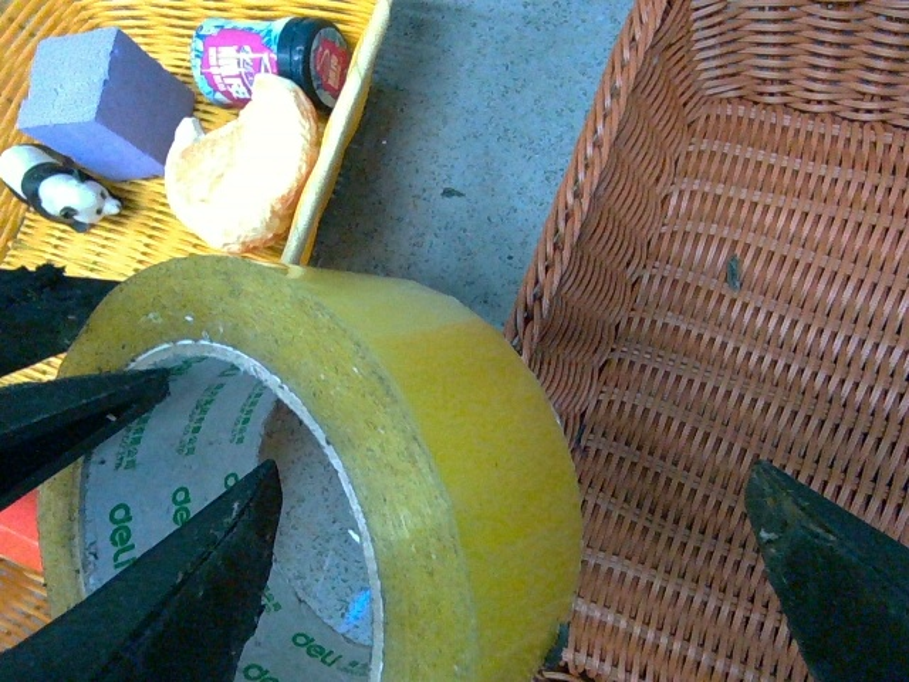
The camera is 269 mm above the work surface.
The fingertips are 168 mm off the work surface.
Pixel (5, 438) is 198 mm above the work surface.
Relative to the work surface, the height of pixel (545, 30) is 0 mm.
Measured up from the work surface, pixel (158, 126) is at 34 mm.
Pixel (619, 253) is 27 mm above the work surface.
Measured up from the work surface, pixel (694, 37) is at 40 mm.
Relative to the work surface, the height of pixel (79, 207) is 37 mm.
